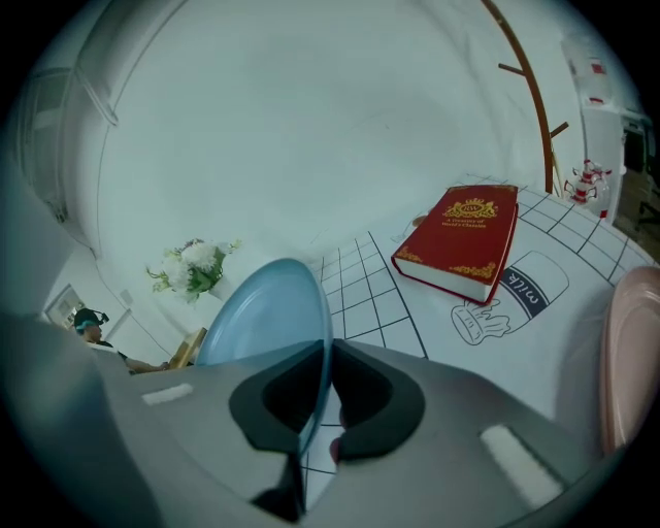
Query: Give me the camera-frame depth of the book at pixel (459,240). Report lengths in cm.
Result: 20.2 centimetres
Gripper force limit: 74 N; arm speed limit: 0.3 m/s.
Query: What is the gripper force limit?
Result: 74 N
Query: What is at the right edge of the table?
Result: It is a pink plate.
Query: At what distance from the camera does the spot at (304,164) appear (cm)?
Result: 42.3 centimetres
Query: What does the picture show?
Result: A wide-angle gripper view shows a blue plate held in the jaws above a table with a patterned cloth, a red book, a pink plate and flowers.
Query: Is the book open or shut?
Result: The book is shut.
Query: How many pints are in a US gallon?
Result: 8 pints
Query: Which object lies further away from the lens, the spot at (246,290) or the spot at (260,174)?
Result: the spot at (260,174)
